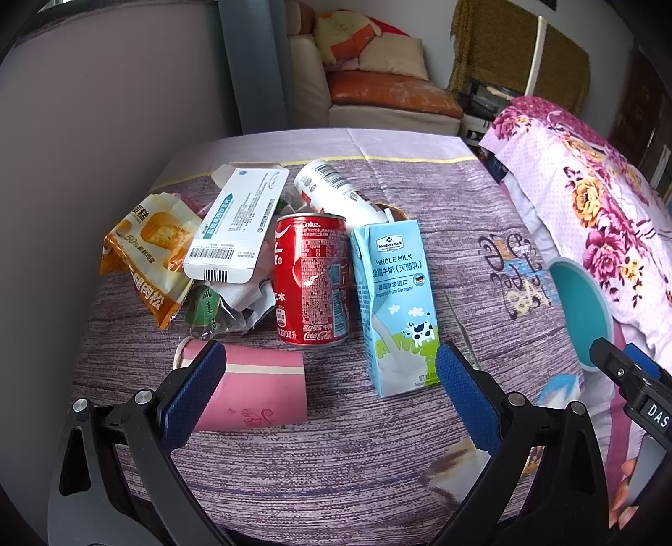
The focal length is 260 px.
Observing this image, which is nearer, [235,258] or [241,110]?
[235,258]

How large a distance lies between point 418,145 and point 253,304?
1.380 ft

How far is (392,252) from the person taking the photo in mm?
170

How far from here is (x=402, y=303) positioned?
16.9 centimetres

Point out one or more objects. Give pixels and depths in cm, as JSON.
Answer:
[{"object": "red Coca-Cola can", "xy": [311, 279], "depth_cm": 17.3}, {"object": "pink paper cup", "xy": [252, 387], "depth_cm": 14.6}, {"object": "purple cloth-covered counter", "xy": [420, 202], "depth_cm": 32.2}]

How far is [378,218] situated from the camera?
216mm

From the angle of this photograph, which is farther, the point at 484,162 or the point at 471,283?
the point at 484,162

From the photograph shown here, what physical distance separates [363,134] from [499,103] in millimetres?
1484

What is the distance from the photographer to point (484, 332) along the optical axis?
21.8cm

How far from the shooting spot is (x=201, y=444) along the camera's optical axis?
0.159m

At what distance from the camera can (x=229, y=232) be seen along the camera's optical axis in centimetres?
18.7

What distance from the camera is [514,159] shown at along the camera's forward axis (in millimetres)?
572

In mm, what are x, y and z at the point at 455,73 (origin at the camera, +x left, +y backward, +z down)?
(-798, -1112, -1261)

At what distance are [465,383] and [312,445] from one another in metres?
0.140

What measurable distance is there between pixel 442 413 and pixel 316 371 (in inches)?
4.45

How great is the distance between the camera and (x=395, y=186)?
0.341 m

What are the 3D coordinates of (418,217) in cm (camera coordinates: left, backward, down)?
(-11.1, -30.5, -7.0)
